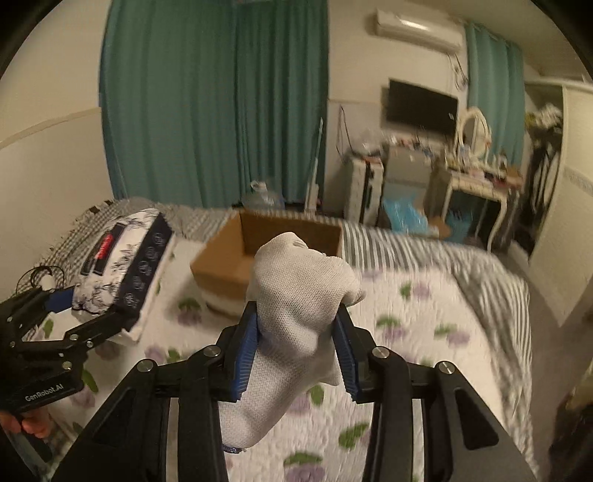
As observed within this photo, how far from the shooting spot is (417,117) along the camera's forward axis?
5.378 feet

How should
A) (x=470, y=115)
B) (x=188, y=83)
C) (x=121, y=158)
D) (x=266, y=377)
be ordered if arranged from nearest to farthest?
(x=266, y=377), (x=121, y=158), (x=188, y=83), (x=470, y=115)

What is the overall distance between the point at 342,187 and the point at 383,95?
104.1cm

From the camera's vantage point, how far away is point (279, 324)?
4.07 inches

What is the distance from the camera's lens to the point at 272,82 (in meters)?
1.824

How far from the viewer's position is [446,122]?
1.573 m

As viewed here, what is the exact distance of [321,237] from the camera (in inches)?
17.92

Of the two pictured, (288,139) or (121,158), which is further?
(288,139)

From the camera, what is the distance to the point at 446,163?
5.414 feet

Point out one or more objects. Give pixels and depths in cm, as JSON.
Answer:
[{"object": "floral bedspread", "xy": [426, 334], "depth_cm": 32.4}, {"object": "cardboard box", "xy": [230, 260], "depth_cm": 45.5}, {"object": "dressing table", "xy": [478, 174], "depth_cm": 151.8}, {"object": "grey sock", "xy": [297, 315], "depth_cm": 10.6}]

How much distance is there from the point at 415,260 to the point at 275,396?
1.672 feet

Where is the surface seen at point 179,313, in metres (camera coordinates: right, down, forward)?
(-0.227, 0.126, 0.396)

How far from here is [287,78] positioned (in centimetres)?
177.0

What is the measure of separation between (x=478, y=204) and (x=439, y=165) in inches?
26.69

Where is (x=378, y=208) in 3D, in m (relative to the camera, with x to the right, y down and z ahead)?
(0.710, -0.341, 1.844)

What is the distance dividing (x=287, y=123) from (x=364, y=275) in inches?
79.57

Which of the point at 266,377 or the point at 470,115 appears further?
the point at 470,115

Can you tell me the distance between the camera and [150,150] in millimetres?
1077
